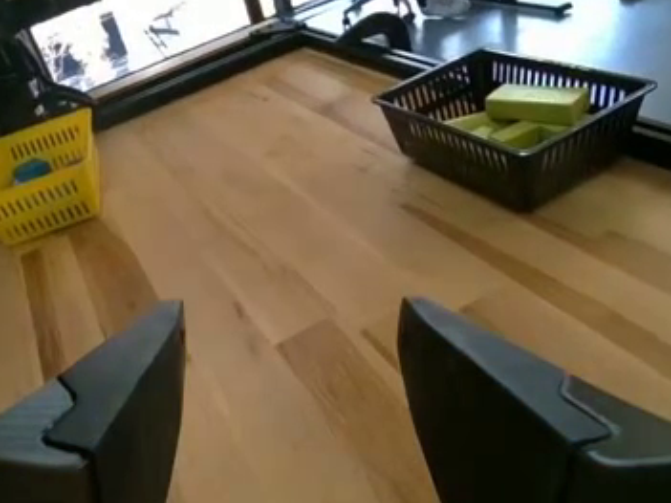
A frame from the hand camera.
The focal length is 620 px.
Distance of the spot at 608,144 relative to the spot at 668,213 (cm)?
About 6.0 centimetres.
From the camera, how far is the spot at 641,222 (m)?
About 0.393 metres.
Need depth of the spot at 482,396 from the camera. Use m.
About 0.080 metres.
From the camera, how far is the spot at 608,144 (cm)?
About 42.7 centimetres.
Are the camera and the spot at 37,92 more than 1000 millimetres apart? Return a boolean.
False
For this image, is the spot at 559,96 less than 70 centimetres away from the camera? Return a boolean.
True
